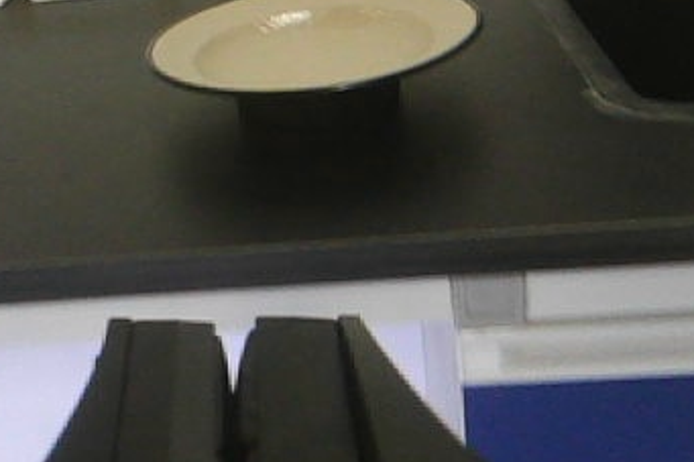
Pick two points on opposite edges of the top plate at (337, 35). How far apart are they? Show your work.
Actual size ≈ 21.6 cm
Edge pixels: (149, 53), (477, 23)
Size in pixels = √((477 - 149)² + (53 - 23)²) = 329 px
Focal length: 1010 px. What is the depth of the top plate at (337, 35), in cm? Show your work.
Depth = focal length · actual size / size in pixels = 1010 · 21.6 / 329 = 66.3 cm
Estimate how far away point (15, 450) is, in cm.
106.7
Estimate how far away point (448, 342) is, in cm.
56.2
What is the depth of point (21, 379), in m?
1.035
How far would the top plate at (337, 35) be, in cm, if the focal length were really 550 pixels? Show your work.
Depth = focal length · actual size / size in pixels = 550 · 21.6 / 329 = 36.1 cm
